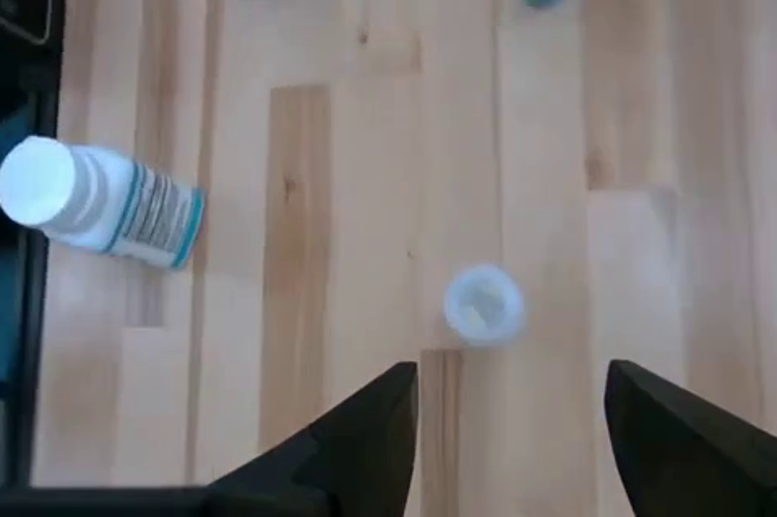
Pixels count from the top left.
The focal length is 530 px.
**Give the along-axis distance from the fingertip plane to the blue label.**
0.168 m

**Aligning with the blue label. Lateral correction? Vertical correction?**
left by 0.169 m and up by 0.001 m

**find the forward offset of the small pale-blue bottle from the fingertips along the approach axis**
0.149 m

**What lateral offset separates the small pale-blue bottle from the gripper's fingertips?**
left by 0.002 m

